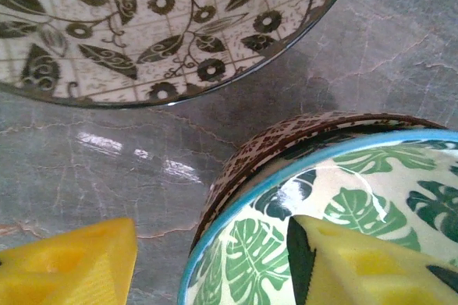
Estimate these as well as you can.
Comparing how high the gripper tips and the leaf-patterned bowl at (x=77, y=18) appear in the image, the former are lower.
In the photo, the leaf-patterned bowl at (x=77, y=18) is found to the left of the gripper.
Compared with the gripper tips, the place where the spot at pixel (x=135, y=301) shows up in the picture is lower.
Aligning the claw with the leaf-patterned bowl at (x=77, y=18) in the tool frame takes 0.038 meters left and 0.060 meters up.
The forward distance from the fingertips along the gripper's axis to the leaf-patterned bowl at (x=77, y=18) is 0.022 meters.
